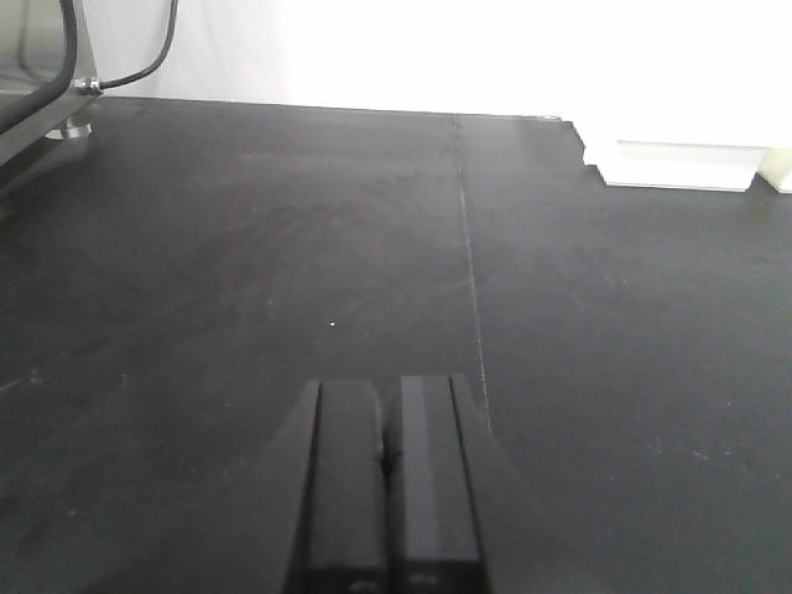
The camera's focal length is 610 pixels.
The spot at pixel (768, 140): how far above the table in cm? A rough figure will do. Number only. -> 6
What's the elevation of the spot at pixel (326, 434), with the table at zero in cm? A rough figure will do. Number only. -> 16
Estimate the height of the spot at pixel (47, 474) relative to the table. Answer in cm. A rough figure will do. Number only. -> 0
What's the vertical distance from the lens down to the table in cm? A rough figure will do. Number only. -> 24
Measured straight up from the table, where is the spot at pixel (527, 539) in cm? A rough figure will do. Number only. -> 17
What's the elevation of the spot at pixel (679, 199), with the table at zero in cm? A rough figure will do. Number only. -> 0
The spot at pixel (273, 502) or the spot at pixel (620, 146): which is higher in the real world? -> spot at pixel (273, 502)
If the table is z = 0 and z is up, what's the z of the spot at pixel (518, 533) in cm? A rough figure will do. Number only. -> 17
